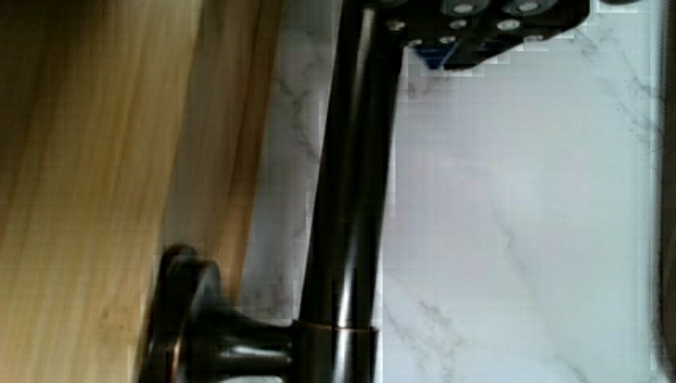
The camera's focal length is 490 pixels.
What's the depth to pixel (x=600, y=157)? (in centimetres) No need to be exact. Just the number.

25

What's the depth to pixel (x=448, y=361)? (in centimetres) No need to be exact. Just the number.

23

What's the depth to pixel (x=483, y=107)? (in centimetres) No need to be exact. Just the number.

25

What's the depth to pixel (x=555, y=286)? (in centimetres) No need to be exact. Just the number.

24

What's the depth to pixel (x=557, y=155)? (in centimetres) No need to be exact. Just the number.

25

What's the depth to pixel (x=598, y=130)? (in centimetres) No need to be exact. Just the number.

25

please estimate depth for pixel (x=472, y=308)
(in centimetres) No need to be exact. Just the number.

23

